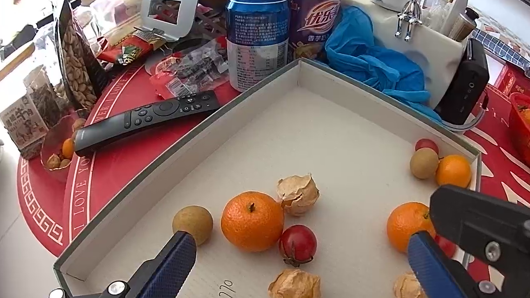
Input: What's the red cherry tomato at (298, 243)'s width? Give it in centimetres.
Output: Around 2.4 centimetres across.
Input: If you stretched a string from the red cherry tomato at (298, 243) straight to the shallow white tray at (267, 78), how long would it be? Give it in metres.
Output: About 0.151 metres, straight-line.
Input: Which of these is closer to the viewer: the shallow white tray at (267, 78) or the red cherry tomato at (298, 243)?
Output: The red cherry tomato is nearer the lens.
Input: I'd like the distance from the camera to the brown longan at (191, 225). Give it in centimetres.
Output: The brown longan at (191, 225) sits about 13.8 centimetres away.
